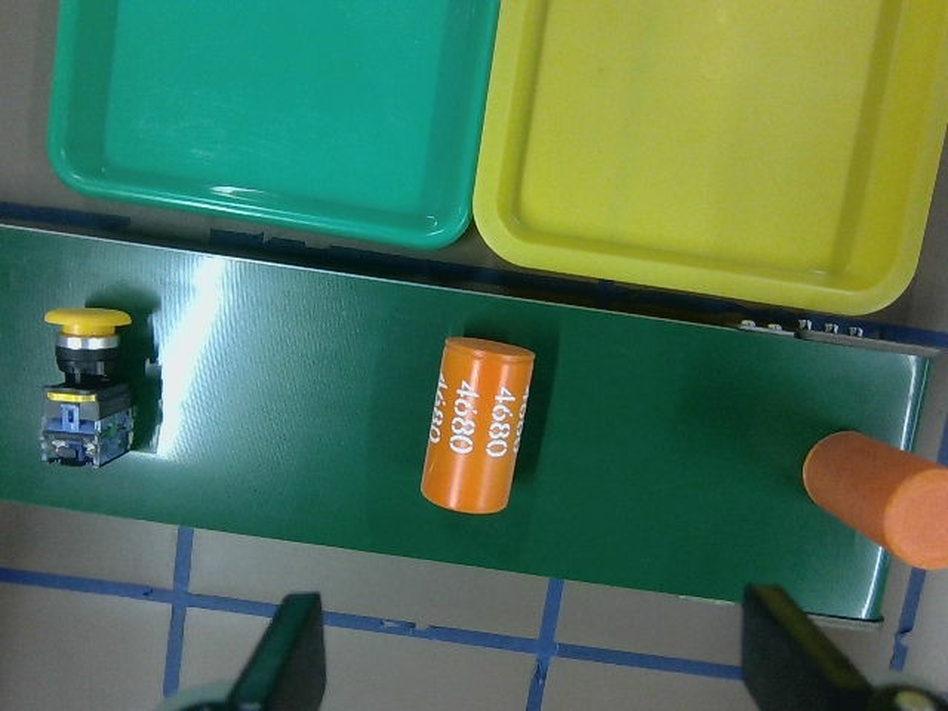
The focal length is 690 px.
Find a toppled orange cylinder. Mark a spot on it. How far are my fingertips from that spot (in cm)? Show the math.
Where the fingertips would meet: pixel (529, 608), depth ≈ 16.0 cm
Toppled orange cylinder: pixel (883, 489), depth ≈ 31.0 cm
Ahead = object depth - fingertip depth = 31.0 - 16.0 = 15.0 cm
Right of the fingertips ≈ 17.1 cm
Down from the fingertips ≈ 0.3 cm
Total distance = sqrt(ahead^2 + right^2 + down^2) = sqrt(15.0^2 + 17.1^2 + 0.3^2) = 22.7 cm
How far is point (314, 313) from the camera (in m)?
0.369
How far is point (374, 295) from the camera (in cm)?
36.7
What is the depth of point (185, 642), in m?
0.458
